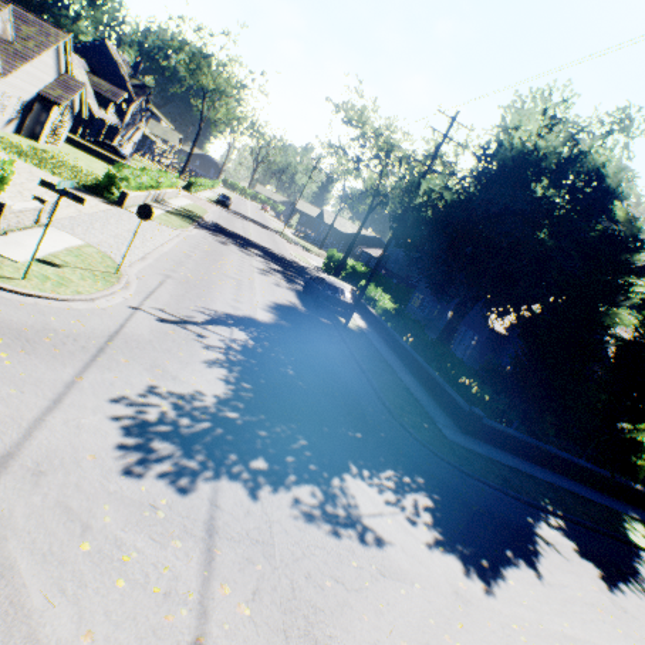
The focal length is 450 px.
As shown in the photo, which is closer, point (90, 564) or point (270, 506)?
point (90, 564)

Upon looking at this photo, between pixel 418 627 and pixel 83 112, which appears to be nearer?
pixel 418 627

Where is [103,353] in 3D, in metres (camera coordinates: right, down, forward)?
(-4.38, 0.56, 9.33)

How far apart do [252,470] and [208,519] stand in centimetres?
159

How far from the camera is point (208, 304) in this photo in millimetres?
15813

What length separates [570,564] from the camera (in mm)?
11048

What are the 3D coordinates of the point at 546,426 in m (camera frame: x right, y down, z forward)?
(7.98, 3.61, 16.53)

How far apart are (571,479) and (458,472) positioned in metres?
7.60

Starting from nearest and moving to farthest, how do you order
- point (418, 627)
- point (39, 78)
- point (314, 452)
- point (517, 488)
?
point (418, 627), point (314, 452), point (517, 488), point (39, 78)

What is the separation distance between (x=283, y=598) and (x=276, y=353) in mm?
9006

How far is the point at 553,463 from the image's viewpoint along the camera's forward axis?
17.5m

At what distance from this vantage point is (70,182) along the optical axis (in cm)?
1006

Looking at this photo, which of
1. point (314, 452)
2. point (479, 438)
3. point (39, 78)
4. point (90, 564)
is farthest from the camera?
point (39, 78)

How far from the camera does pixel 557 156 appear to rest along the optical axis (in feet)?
58.4

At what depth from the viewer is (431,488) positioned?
36.4 ft

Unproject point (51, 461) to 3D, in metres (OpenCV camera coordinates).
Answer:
(-3.49, 1.75, 6.20)

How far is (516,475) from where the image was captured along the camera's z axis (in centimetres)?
1482

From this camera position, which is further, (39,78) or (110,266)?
(39,78)

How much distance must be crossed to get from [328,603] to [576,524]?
10502 millimetres

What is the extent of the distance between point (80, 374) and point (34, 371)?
0.73 meters

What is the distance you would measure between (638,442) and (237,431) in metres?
16.4

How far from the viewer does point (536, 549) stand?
10.9 metres

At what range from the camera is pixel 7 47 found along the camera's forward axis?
26579mm
